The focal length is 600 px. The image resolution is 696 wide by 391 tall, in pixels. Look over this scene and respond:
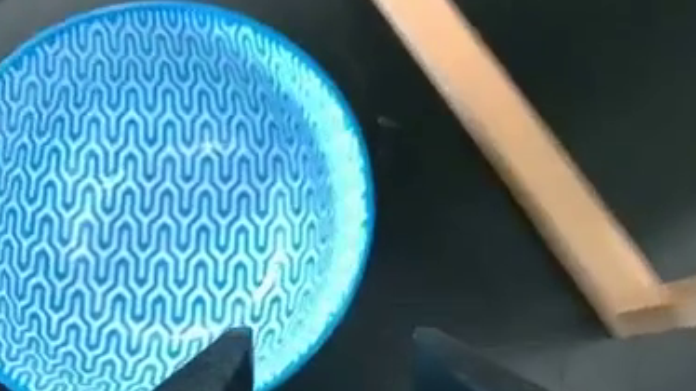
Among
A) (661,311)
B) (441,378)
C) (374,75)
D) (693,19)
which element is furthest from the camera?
(693,19)

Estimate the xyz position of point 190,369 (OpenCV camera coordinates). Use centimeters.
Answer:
(-2.3, 2.5, 8.3)

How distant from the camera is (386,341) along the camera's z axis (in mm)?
210

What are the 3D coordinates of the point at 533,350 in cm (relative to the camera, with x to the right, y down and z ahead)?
(6.4, 5.5, 21.5)

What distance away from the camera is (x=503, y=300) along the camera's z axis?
218 mm

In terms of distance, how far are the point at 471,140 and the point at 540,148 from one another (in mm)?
24

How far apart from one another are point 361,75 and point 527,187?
0.074 metres

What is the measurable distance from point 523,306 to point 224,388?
16.3 cm

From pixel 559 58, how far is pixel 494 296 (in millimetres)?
99

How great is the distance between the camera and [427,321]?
0.214 meters

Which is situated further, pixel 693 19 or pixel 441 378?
pixel 693 19

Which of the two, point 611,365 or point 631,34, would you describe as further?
point 631,34

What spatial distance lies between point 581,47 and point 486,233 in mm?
87

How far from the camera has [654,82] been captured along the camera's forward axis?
252 mm

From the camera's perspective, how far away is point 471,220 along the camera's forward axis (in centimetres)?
22.5

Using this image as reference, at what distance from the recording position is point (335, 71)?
237 mm

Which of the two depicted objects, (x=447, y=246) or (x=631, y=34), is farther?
(x=631, y=34)

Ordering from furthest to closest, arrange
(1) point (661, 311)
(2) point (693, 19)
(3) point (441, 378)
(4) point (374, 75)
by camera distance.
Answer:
(2) point (693, 19) > (4) point (374, 75) > (1) point (661, 311) > (3) point (441, 378)

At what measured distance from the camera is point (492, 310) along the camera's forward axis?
0.217 metres

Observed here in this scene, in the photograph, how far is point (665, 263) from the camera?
0.757 feet

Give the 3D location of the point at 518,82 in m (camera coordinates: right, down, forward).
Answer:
(0.064, -0.043, 0.245)

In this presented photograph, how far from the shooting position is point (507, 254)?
0.223m

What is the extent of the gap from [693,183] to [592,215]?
0.157 feet
